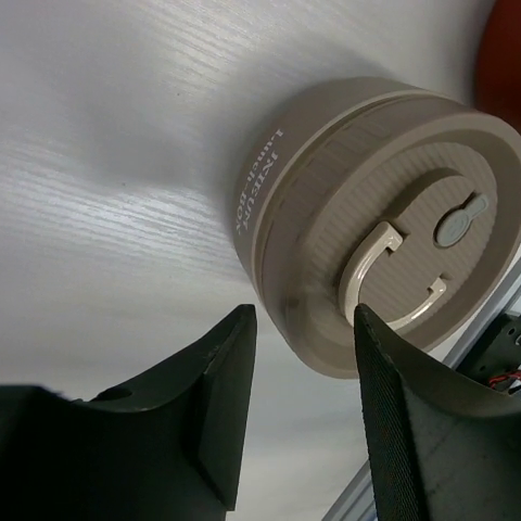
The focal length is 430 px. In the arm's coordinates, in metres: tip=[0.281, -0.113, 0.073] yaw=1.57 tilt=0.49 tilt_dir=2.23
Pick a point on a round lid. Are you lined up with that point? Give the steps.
Round lid: pixel (384, 194)
Where the gripper would land: (301, 314)
Gap right in the image ≈ 0.031 m
Gap up in the image ≈ 0.039 m
Image right, in the arm's axes = (cos(yaw), sin(yaw)) = (cos(1.57), sin(1.57)) = (0.001, 1.000)
Image up, in the arm's axes = (-sin(yaw), cos(yaw)) = (-1.000, 0.001)
Move = gap right × image right + gap up × image up = 0.031 × (0.001, 1.000) + 0.039 × (-1.000, 0.001) = (-0.039, 0.031) m
New position = tip + move = (0.281, -0.113) + (-0.039, 0.031) = (0.242, -0.082) m
Distance to move = √((-0.039)² + 0.031²) = 0.050 m
Lined up (within 0.02 m)? 0.050 ≥ 0.02, so no
